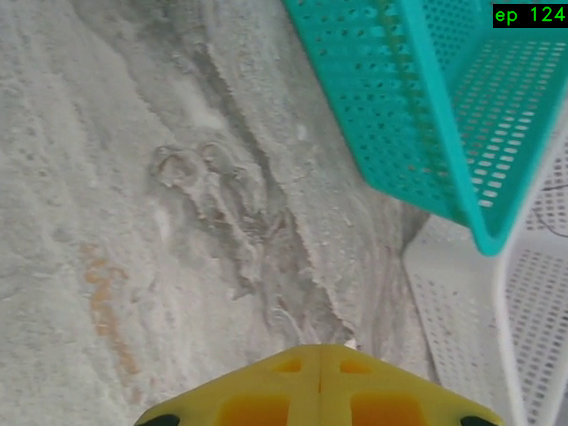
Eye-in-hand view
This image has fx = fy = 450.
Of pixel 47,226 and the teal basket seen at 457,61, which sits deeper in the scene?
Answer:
Ranking pixel 47,226 and the teal basket seen at 457,61 by depth, the farther comes out as the teal basket seen at 457,61.
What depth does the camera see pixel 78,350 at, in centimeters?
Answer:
The z-distance from the camera to pixel 78,350 is 21.1 cm.
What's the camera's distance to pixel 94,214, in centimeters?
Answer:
From the viewpoint of this photo, pixel 94,214 is 21.0 cm away.
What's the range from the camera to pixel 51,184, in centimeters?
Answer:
Pixel 51,184 is at a depth of 19.6 cm.
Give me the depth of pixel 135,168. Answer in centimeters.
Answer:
Looking through the camera, pixel 135,168 is about 22.2 cm away.
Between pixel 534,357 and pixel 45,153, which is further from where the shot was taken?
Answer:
Checking pixel 45,153 against pixel 534,357, the farther from the camera turns out to be pixel 534,357.
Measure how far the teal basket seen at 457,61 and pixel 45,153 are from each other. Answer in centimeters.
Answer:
The straight-line distance between the teal basket seen at 457,61 and pixel 45,153 is 39.7 cm.
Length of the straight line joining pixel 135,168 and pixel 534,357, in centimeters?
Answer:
Straight-line distance, pixel 135,168 to pixel 534,357: 49.2 cm.
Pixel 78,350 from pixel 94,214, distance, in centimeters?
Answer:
A string stretched from pixel 78,350 to pixel 94,214 would measure 6.2 cm.
